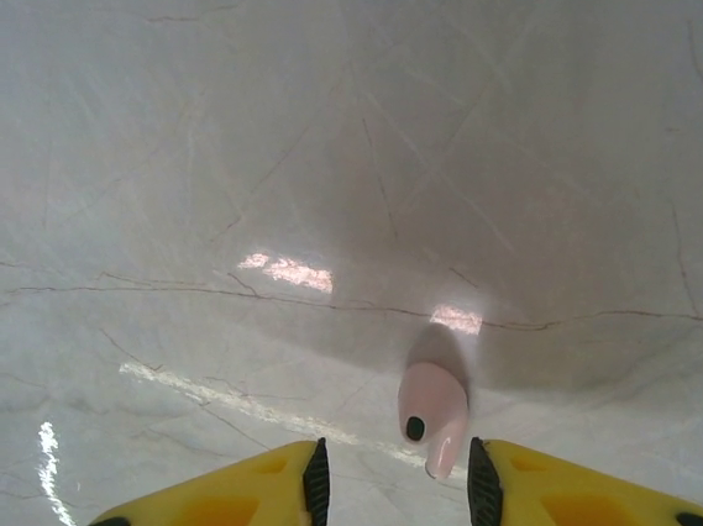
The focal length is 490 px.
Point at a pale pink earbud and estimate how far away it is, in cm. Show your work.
Position in the image: (433, 398)
Endpoints: (400, 421), (466, 421)
Apparent span = 466 - 400 = 66 px
True span ≈ 1.4 cm
Distance = focal length × true span / apparent span = 490 × 1.4 / 66 = 10.4 cm
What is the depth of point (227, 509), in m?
0.07
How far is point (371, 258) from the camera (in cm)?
9.6
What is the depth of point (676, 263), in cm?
8.5
